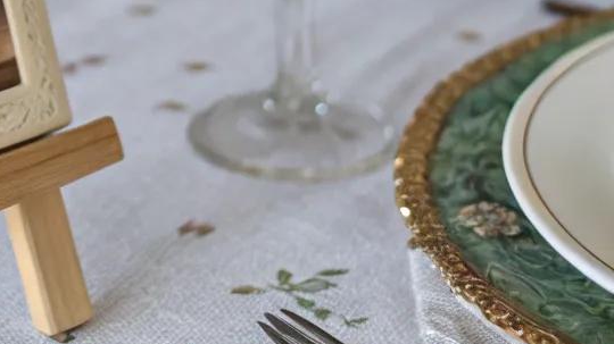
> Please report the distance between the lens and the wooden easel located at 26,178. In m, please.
0.792
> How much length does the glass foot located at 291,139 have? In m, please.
0.061
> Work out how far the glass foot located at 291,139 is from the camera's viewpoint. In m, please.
0.901
